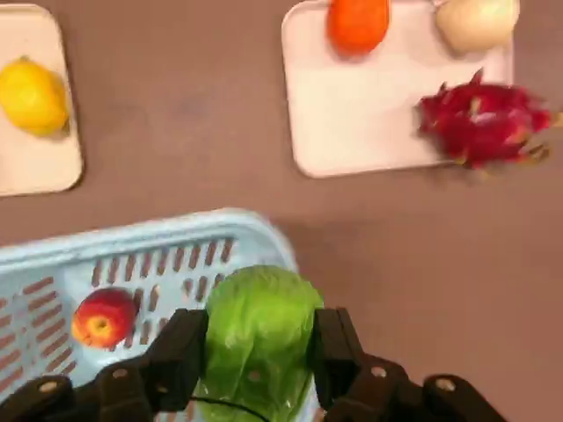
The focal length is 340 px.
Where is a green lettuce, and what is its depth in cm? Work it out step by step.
Location: (260, 331)
Opposite edges: (205, 341), (308, 348)
Apparent span = √((308 - 205)² + (348 - 341)²) = 103 px
Real span ≈ 3.8 cm
Depth = focal length · real span / apparent span = 340 · 3.8 / 103 = 12.5 cm
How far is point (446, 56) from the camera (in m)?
0.46
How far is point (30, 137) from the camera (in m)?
0.42
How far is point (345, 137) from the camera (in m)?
0.46
